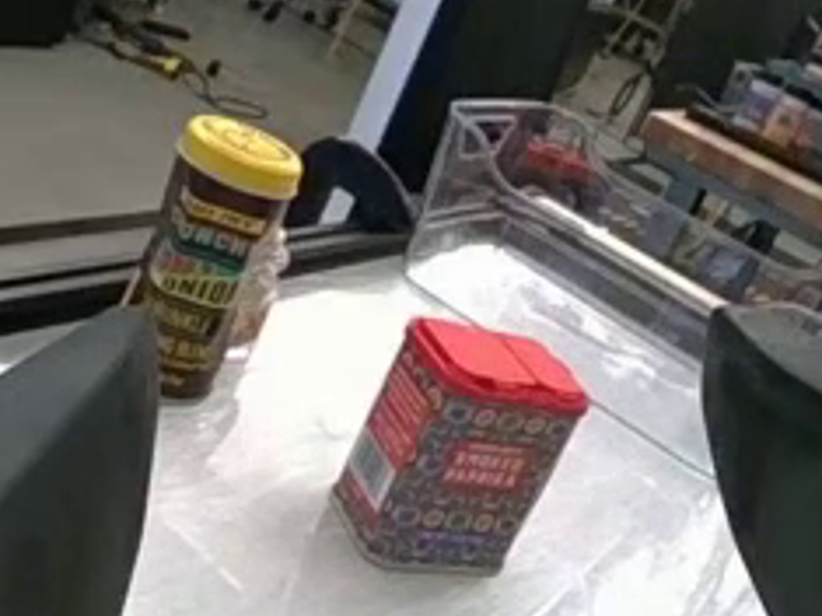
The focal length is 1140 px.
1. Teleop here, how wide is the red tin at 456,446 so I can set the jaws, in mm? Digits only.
70
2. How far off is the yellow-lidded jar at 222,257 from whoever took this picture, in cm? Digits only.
43.8
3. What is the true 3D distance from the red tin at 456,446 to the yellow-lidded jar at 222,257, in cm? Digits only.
11.4
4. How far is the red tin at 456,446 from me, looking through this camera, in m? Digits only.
0.401
